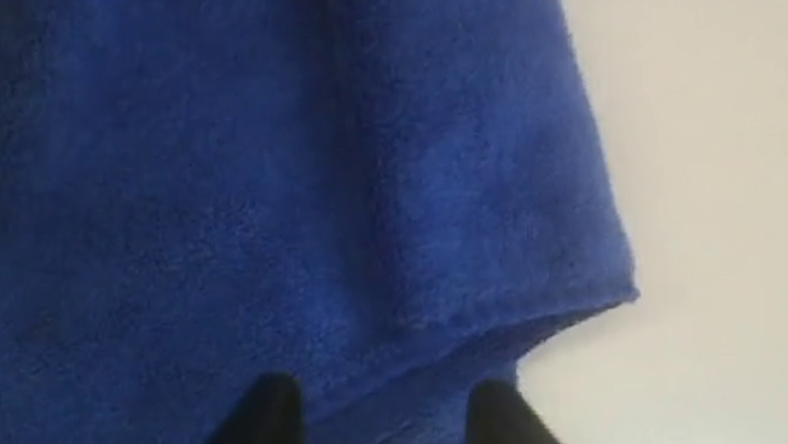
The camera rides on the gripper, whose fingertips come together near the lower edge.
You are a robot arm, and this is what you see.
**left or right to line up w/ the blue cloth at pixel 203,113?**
Left, no doubt.

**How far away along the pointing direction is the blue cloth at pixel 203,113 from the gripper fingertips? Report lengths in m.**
About 0.046 m.

